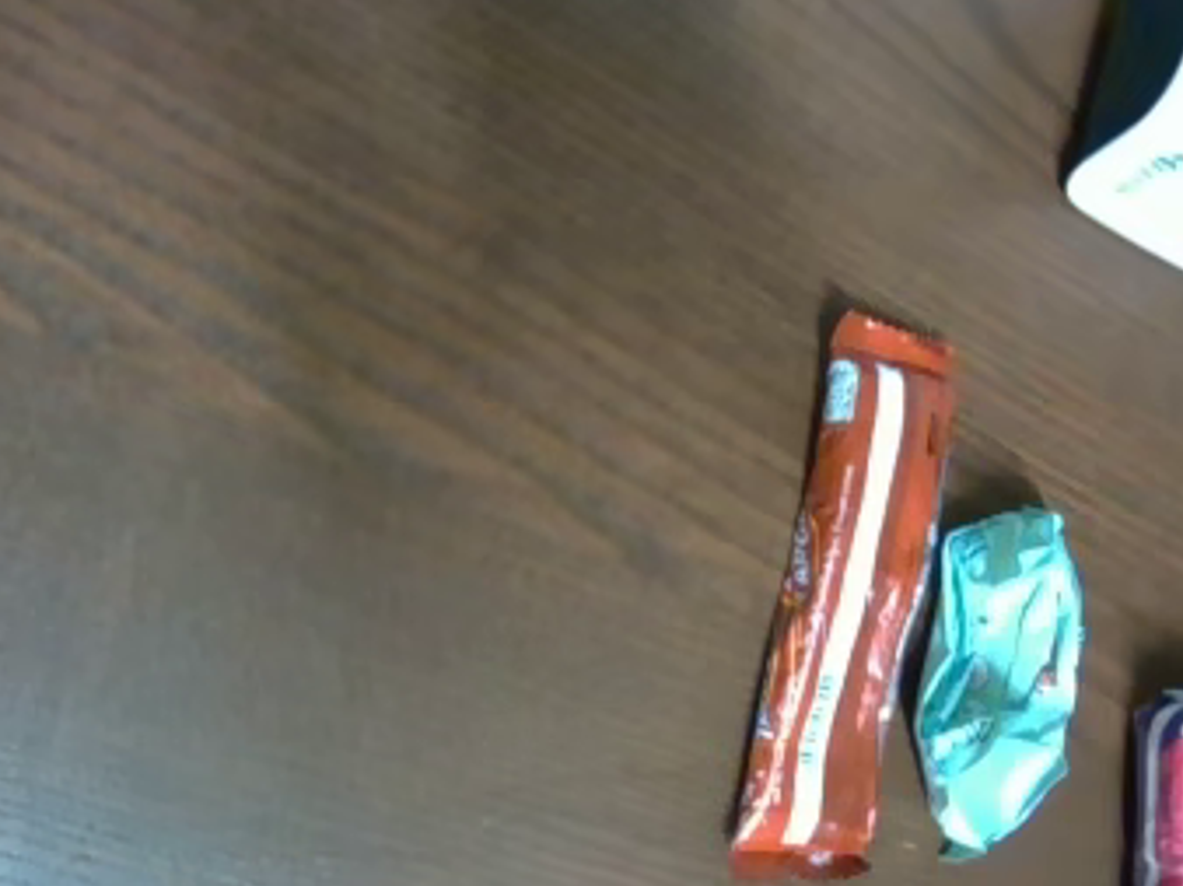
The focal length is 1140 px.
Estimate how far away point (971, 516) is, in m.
0.391
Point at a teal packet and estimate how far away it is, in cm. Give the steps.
Position in the image: (999, 691)
Endpoints: (973, 856), (1025, 510)
Apparent size = √((1025 − 973)² + (856 − 510)²) = 350 px
True size ≈ 11.4 cm
Distance from the camera = focal length × true size / apparent size = 1140 × 11.4 / 350 = 37.1 cm
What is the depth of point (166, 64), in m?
0.286
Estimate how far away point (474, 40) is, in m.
0.319
